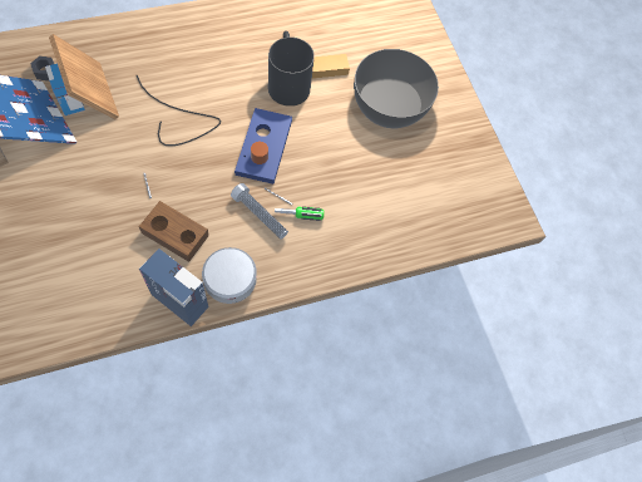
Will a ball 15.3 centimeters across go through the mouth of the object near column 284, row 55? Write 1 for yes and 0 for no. 0
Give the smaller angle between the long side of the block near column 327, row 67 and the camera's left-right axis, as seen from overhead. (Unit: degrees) 11 degrees.
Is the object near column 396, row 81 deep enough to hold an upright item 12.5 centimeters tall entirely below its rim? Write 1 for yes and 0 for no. 0
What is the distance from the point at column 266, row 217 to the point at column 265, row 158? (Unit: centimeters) 11.0 centimeters.
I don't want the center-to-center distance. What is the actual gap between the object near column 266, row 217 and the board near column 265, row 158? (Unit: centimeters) 2.2 centimeters.
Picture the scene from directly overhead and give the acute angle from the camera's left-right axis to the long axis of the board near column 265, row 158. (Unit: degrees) 78 degrees.
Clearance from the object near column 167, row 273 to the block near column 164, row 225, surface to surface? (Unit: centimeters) 3.6 centimeters.
